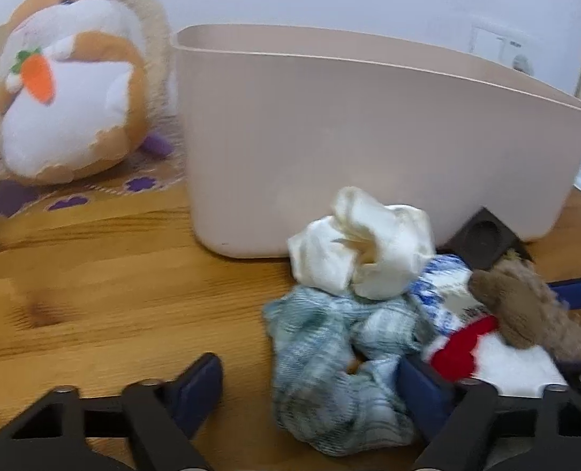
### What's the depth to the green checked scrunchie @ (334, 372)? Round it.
Approx. 12 cm.

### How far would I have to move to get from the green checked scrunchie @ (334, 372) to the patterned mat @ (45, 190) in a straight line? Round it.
Approx. 29 cm.

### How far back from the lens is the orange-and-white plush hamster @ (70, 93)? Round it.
Approx. 24 cm.

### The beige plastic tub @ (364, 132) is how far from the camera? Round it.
Approx. 18 cm.

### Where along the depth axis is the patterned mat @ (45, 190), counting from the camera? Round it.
Approx. 29 cm.

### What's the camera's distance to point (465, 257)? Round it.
Approx. 21 cm.

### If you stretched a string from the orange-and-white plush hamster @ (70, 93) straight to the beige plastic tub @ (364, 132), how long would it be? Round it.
Approx. 21 cm.

